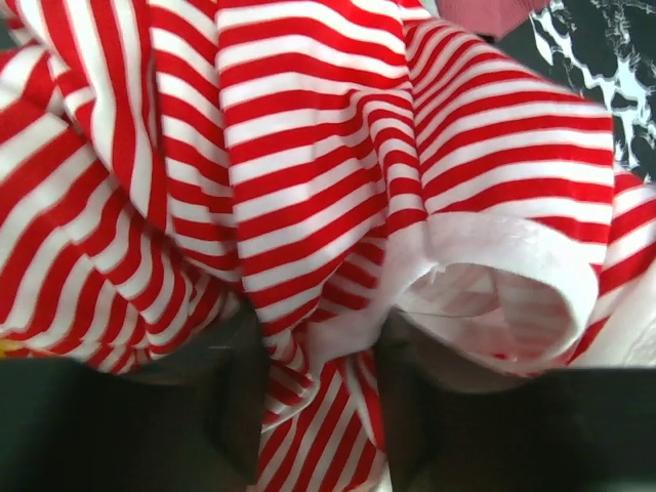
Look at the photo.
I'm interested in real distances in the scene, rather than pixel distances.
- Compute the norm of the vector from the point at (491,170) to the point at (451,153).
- 11 millimeters
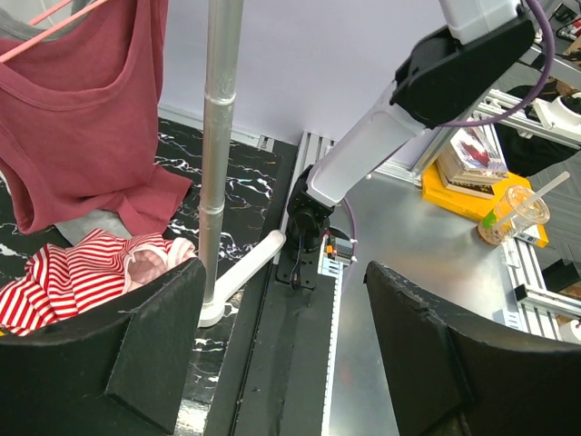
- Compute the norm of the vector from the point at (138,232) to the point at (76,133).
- 222 millimeters
